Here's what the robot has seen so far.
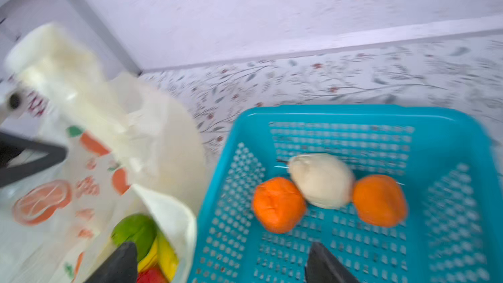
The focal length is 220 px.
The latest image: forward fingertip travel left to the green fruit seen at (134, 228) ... 19.4 cm
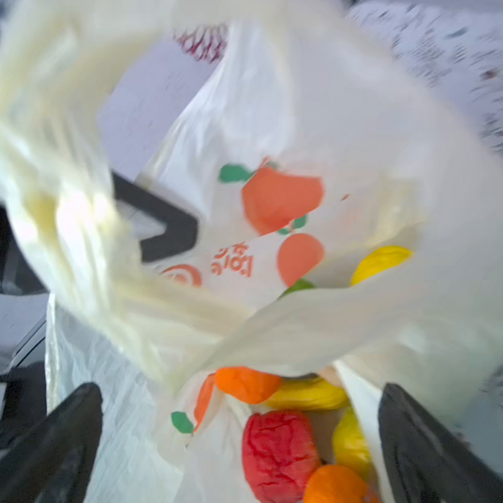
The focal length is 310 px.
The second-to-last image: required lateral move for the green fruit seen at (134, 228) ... left
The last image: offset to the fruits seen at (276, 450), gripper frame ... 3.1 cm right, 18.9 cm down, 9.1 cm forward
